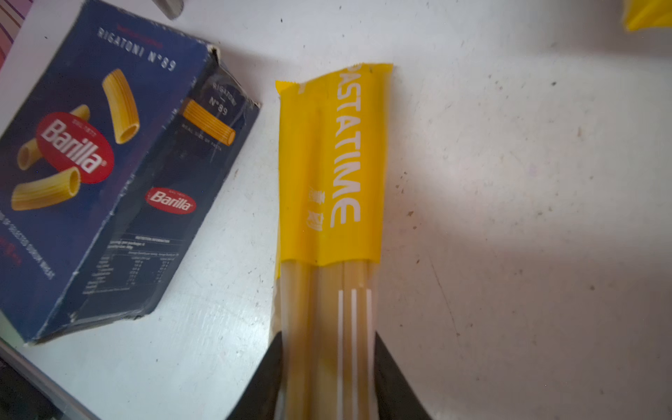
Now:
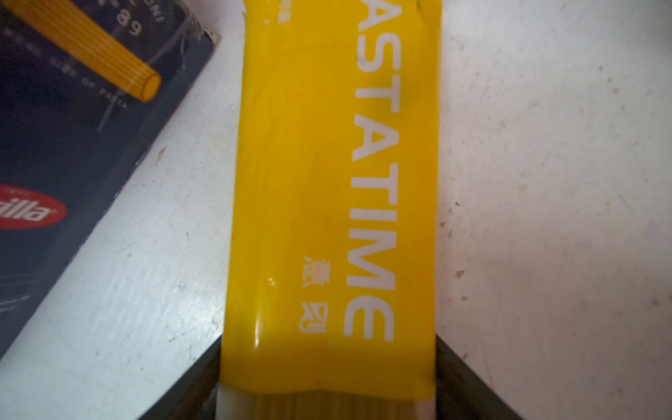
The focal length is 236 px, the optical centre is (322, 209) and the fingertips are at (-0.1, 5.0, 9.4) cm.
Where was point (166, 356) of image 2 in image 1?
[247, 281]
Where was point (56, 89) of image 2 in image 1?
[196, 145]
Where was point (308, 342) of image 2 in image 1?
[312, 234]
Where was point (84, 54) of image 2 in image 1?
[206, 128]
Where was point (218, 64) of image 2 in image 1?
[262, 119]
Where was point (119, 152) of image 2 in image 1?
[217, 173]
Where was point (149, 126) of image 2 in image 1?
[230, 158]
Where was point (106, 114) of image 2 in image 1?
[213, 154]
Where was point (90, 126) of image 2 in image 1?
[207, 160]
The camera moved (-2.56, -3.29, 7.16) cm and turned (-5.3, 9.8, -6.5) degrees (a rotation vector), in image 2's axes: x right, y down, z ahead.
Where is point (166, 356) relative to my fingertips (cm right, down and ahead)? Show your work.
In image 1: (247, 281)
Lens distortion: small
Without the rotation = (247, 281) rotated by (5.3, -9.8, 6.5) degrees = (195, 251)
Disparity in y = 251 - 356 = -105 px
Pixels from centre = 251 - 209 = 42 px
Depth = (focal length · move down - pixels from centre · move ahead) / disparity = (236 · (-3.29) - 42 · 7.16) / (-105) = (-776.44 - 300.72) / (-105) = -1077.16 / (-105) = 10.3 cm
Right of the camera ≈ -6.8 cm
Down from the camera ≈ 6.0 cm
Offset = (right, down, depth) - fingertips = (-6.8, 6.0, 10.3) - (-0.1, 5.0, 9.4) = (-6.7, 1.0, 0.9) cm
Between the fingers? no
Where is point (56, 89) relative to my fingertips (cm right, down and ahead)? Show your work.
In image 1: (196, 145)
Lens distortion: small
Without the rotation = (196, 145) rotated by (5.3, -9.8, 6.5) degrees = (144, 93)
Disparity in x = 144 - 56 = 88 px
Pixels from centre = 144 - 322 = -178 px
Depth = (focal length · move right - pixels from centre · move ahead) / disparity = (236 · (-2.56) - (-178) · 7.16) / 88 = (-604.16 - (-1274.48)) / 88 = 670.32 / 88 = 7.6 cm
Right of the camera ≈ -8.6 cm
Down from the camera ≈ -3.6 cm
Offset = (right, down, depth) - fingertips = (-8.6, -3.6, 7.6) - (-0.1, 5.0, 9.4) = (-8.5, -8.6, -1.8) cm
Between the fingers? no
